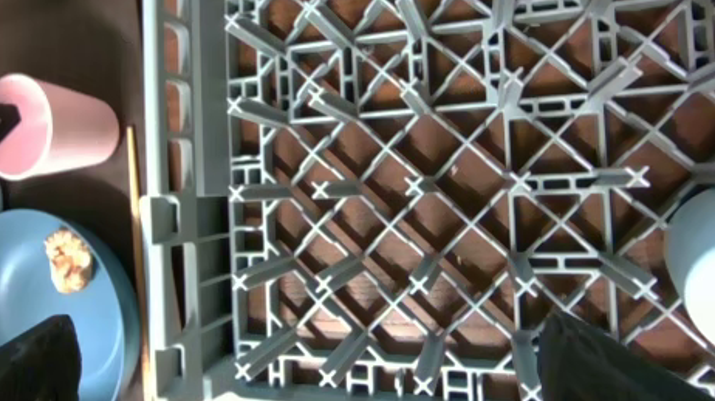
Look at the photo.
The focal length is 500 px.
Is the pink cup left or right of the gripper, and by how much (inches)?
Left: 7.6 inches
